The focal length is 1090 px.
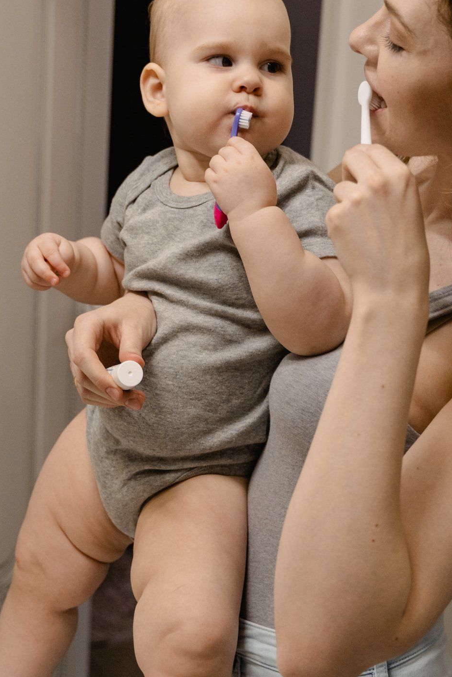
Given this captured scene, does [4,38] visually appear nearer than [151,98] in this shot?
No

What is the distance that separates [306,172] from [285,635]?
0.48 metres

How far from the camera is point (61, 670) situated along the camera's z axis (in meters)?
2.23

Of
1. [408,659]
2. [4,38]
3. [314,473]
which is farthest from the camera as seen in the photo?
[4,38]

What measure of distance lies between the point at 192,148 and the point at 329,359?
0.29 metres

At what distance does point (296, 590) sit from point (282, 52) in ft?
1.82

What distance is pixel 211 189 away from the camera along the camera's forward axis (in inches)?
40.2

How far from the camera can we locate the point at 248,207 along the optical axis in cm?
99

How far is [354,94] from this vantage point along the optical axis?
5.92 ft

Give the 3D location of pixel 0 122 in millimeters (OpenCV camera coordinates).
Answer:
(-390, -374, 1869)

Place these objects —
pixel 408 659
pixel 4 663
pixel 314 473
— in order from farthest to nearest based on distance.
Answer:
pixel 4 663
pixel 408 659
pixel 314 473

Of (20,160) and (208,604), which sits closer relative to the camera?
(208,604)

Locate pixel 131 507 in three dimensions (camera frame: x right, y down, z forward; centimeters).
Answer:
(-10, 18, 118)

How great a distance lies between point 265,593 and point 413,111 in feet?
1.62

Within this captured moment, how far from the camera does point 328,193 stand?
45.1 inches

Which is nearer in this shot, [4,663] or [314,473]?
[314,473]

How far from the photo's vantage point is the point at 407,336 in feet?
2.88

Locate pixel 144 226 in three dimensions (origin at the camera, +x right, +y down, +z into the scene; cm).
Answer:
(-9, -12, 117)

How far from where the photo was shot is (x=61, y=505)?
1.26 m

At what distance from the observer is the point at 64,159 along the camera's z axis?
2.04 meters

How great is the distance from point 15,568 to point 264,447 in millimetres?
337

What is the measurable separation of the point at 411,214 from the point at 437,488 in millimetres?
242

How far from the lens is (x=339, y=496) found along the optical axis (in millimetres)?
886
